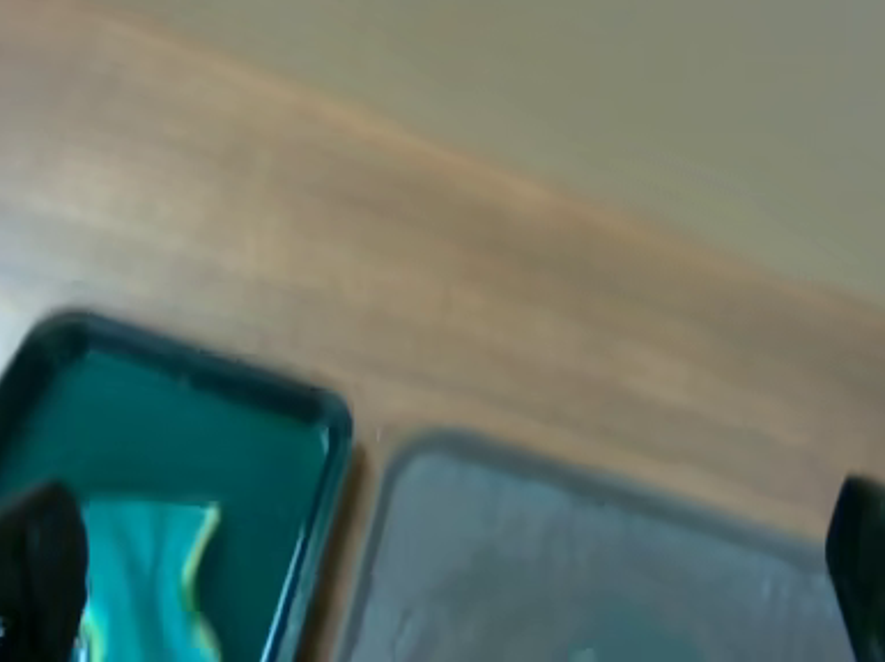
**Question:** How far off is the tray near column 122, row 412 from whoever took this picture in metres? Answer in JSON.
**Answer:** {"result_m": 0.430}

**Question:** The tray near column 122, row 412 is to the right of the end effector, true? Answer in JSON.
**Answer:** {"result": false}

